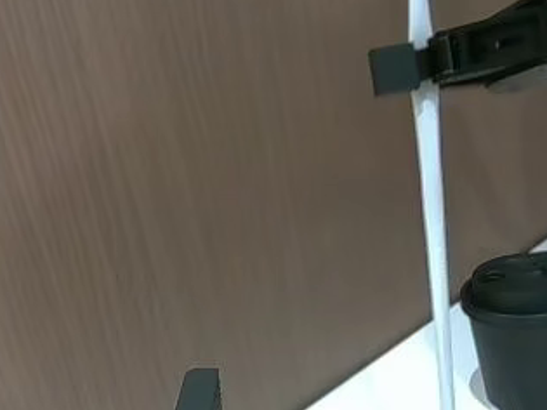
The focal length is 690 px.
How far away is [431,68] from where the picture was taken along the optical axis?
24.2 cm

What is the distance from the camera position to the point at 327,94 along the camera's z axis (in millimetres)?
530

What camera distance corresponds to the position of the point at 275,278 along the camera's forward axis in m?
0.512

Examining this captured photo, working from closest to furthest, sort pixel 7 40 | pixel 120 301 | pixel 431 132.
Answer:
pixel 431 132
pixel 7 40
pixel 120 301

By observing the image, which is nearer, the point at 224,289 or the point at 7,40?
the point at 7,40

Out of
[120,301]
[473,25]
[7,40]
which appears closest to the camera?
[473,25]

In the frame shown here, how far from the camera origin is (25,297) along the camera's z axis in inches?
15.23

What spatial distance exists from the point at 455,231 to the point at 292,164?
0.234 meters

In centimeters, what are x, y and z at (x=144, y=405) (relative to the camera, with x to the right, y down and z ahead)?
(-8.3, 13.1, 44.6)

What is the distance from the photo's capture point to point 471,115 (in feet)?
2.190

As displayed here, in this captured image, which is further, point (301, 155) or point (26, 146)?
point (301, 155)

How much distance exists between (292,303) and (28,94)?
9.71 inches

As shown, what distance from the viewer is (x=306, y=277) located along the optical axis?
53.3 cm

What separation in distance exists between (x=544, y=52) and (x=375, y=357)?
414mm

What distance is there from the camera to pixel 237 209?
0.481 m

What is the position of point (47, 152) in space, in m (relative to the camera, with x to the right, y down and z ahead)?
(-0.122, -0.028, 0.388)

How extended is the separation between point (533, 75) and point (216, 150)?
0.826 feet

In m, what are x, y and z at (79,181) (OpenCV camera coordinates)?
(-0.110, -0.013, 0.402)

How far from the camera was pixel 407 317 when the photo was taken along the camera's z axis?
24.54 inches

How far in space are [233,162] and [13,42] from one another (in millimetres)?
159

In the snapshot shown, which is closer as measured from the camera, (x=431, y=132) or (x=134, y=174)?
(x=431, y=132)

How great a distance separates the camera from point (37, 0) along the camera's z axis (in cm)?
37.7

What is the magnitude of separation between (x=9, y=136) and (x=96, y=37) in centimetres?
7.5
